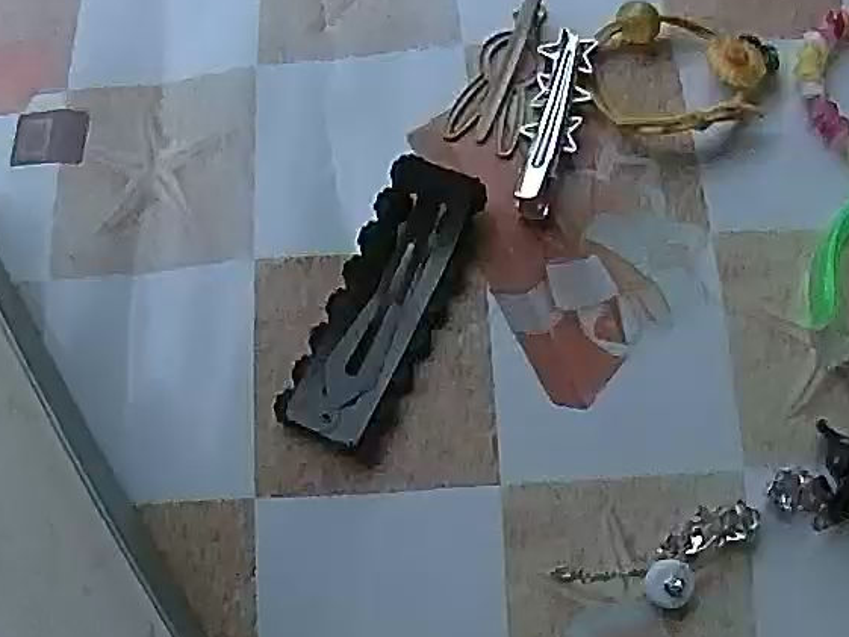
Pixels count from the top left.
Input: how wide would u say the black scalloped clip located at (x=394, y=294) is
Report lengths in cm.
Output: 2.8 cm.
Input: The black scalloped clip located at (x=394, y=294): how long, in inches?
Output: 3.2 in.
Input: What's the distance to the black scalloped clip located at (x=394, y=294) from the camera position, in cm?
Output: 24.4 cm.
